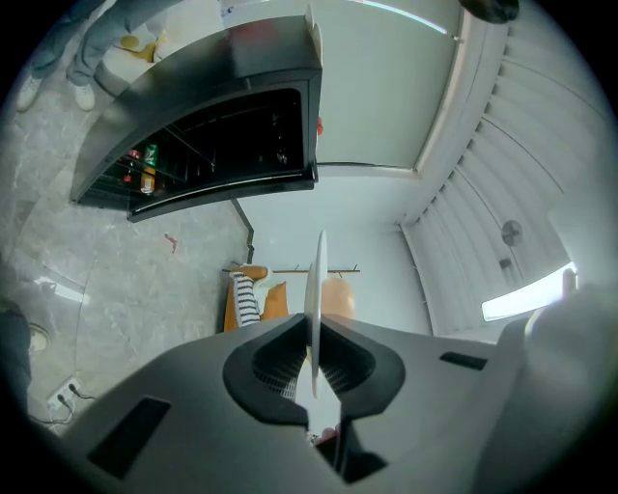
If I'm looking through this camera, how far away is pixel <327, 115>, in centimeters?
Pixel <327, 115> sits about 113.9 cm away.
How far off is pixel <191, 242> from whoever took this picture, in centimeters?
Roughly 104.8 cm.
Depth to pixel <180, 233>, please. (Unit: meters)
Looks like 0.921 m.
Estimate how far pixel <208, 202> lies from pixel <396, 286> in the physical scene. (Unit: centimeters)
Roughly 226.6 cm in a straight line.
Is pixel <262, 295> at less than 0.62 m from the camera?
No.
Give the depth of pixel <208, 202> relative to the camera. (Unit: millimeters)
Pixel <208, 202> sits about 501 mm away.
